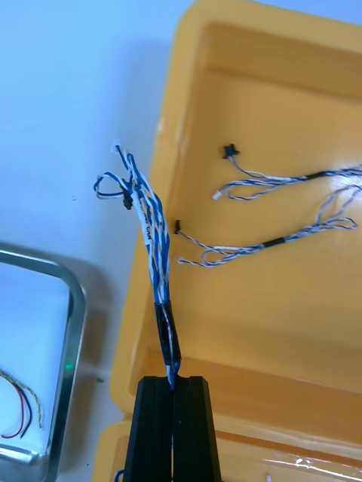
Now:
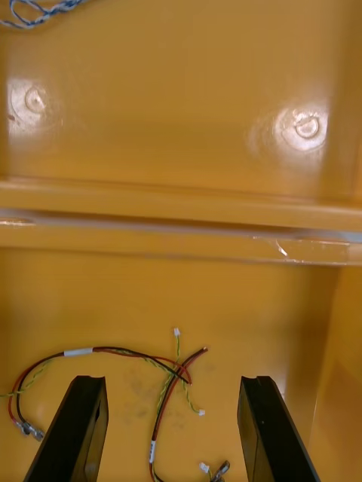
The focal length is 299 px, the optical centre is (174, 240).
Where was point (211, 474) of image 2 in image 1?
out of view
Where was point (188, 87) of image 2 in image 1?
[318, 314]
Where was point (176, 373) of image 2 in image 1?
out of view
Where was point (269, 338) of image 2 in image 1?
out of view
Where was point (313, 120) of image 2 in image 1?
out of view
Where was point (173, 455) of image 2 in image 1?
out of view
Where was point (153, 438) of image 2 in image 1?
out of view
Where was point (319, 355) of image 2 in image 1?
out of view
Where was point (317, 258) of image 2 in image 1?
out of view
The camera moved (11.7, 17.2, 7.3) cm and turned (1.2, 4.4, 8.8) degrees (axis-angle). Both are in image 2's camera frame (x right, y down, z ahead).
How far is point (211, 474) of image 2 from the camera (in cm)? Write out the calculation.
In image 1: out of view, so can't triangulate
Estimated depth ~ 28.2 cm
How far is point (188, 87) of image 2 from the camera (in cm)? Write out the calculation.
In image 1: (318, 314)
Lens distortion: small
Corrected for the turn = (318, 314) rotated by (-1.2, -4.4, -8.8) degrees = (301, 297)
Shift in y = 297 - 87 = 210 px
Pixels from centre = 297 - 240 = 57 px
Depth = (focal length * move down - pixels from centre * move ahead) / shift = (299 * 17.2 - 57 * 7.3) / 210 = (5142.8 - 416.1) / 210 = 4726.7 / 210 = 22.5 cm
